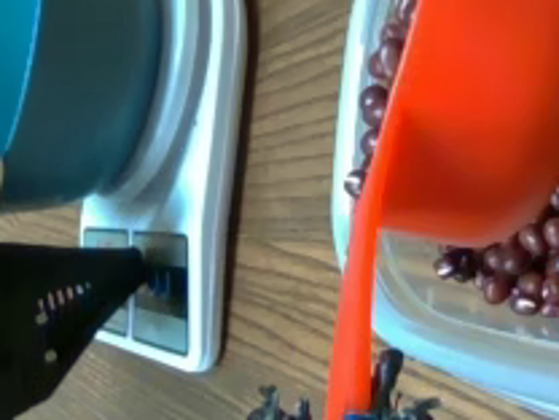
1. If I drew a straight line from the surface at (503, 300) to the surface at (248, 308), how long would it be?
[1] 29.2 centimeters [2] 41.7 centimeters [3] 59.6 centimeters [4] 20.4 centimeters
[4]
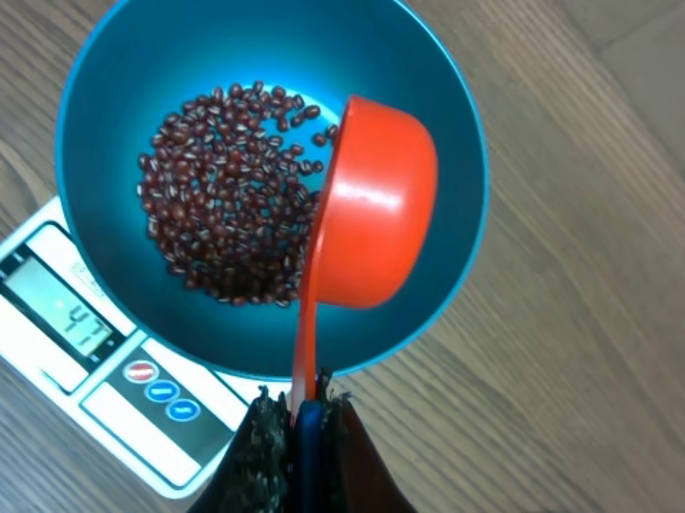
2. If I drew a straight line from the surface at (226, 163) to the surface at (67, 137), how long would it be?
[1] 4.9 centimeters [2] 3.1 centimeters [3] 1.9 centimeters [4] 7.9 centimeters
[4]
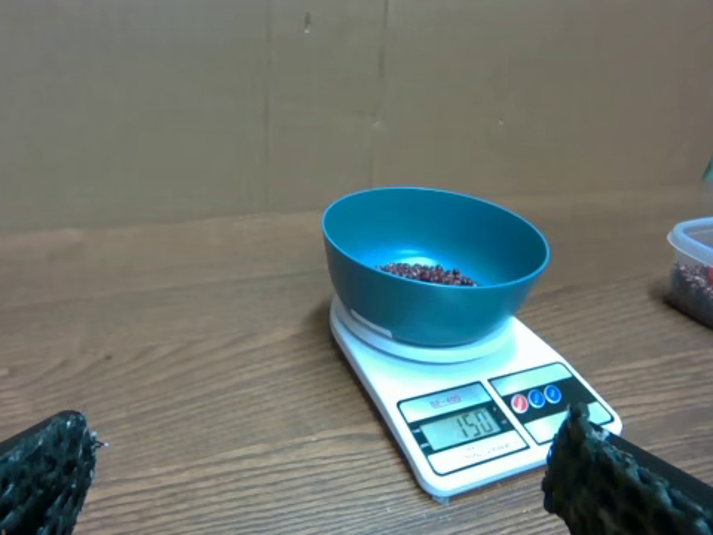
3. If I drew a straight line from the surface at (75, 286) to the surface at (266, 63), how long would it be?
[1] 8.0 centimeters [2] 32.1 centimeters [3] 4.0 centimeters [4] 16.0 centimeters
[2]
